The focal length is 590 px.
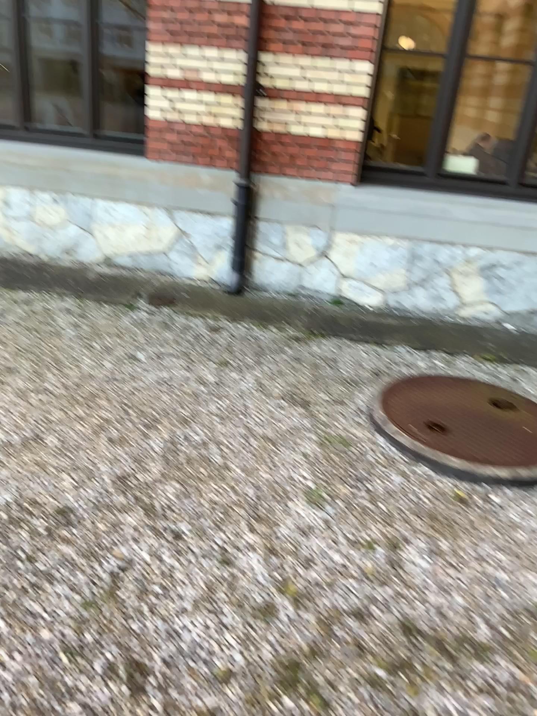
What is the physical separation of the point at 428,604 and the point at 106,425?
1.56 meters

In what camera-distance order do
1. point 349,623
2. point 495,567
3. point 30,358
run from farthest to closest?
1. point 30,358
2. point 495,567
3. point 349,623

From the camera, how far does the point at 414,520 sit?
7.33ft

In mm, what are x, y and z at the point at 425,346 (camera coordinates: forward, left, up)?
(3893, -1039, 22)

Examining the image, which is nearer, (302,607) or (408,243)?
(302,607)

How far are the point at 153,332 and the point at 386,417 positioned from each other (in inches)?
63.7

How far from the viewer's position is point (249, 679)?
62.6 inches

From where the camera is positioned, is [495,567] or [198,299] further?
[198,299]

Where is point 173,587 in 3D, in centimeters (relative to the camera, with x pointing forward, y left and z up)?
(185, 29, -74)

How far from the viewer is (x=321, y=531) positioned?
7.00ft

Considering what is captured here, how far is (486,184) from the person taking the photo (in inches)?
170

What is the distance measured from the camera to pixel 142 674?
5.19ft

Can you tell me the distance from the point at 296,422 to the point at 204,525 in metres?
0.87

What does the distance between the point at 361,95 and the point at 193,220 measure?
4.88 ft

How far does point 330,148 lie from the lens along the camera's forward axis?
4.18 meters

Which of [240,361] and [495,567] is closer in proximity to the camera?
[495,567]

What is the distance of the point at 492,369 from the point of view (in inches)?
141

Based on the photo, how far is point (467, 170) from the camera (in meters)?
4.36

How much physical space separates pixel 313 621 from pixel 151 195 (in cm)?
349

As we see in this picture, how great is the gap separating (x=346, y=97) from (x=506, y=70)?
1.12m

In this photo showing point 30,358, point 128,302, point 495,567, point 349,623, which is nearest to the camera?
point 349,623

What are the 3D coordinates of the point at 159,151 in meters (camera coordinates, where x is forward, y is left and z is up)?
(4.40, 0.81, 1.48)

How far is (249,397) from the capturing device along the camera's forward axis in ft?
9.98
